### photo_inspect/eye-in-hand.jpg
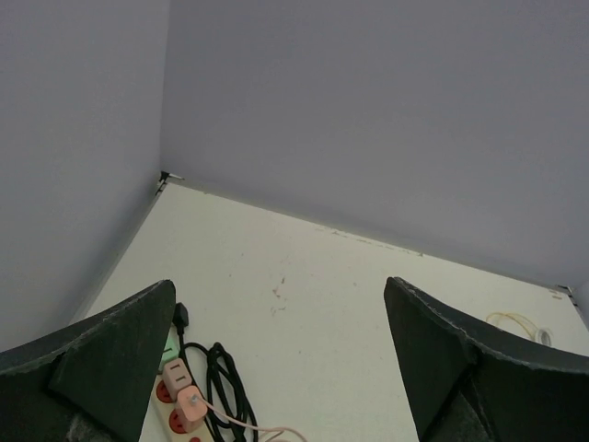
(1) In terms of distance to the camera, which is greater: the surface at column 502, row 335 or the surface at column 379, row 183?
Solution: surface at column 379, row 183
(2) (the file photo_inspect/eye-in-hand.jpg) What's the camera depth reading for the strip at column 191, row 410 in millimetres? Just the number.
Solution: 451
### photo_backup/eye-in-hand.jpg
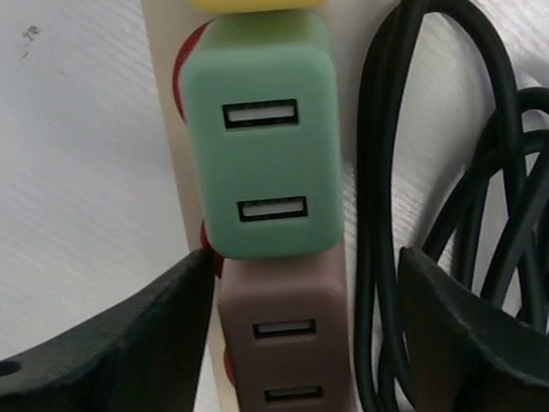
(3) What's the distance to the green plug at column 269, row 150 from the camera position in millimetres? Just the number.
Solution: 92
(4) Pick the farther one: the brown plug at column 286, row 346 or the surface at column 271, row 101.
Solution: brown plug at column 286, row 346
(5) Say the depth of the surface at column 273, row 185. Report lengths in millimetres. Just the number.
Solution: 95
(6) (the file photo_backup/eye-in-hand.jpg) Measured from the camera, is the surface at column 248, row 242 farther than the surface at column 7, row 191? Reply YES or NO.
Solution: NO
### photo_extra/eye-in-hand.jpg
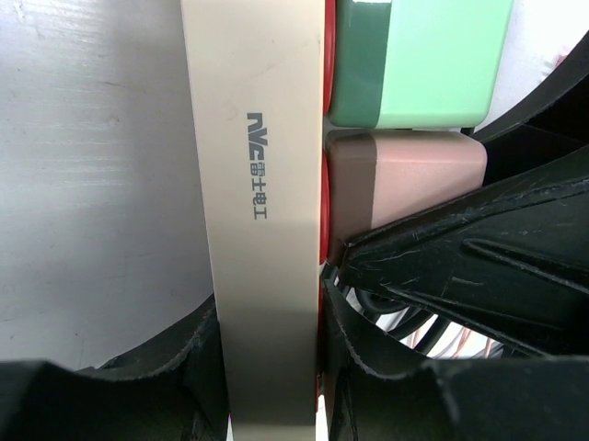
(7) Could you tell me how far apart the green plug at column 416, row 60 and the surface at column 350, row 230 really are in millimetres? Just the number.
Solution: 50
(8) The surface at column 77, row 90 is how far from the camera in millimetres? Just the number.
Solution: 96
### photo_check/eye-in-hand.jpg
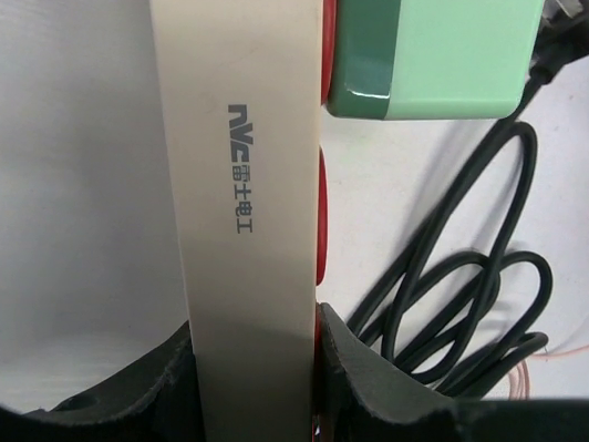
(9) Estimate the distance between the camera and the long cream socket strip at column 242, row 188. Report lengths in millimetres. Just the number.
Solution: 82
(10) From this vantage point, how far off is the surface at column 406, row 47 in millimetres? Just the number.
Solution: 90
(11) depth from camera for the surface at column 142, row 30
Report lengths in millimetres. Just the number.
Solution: 128
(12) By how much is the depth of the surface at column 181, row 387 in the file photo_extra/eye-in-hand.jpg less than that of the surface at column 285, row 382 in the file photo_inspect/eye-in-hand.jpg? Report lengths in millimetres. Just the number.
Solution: 521
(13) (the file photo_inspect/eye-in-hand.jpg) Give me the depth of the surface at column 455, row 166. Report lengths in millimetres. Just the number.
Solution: 793
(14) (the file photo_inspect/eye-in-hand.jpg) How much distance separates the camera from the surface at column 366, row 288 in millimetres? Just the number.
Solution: 787
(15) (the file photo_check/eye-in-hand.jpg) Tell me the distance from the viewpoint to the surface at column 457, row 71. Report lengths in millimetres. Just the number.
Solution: 93
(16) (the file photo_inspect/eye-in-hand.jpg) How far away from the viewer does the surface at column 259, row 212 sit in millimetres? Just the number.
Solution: 865
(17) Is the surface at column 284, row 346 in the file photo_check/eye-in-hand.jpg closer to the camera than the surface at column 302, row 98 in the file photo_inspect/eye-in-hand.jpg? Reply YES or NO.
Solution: YES
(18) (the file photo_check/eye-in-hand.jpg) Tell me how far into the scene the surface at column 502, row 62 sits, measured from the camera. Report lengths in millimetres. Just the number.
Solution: 93
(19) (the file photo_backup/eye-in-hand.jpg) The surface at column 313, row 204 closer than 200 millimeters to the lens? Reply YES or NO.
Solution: YES
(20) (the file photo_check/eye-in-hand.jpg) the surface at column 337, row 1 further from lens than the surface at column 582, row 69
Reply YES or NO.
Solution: NO
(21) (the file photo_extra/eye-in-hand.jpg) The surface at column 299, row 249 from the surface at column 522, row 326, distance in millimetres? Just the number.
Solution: 74
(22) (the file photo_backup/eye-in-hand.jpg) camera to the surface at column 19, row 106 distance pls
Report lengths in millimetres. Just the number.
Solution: 172
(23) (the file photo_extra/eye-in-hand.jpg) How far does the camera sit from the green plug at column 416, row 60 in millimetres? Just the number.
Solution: 91
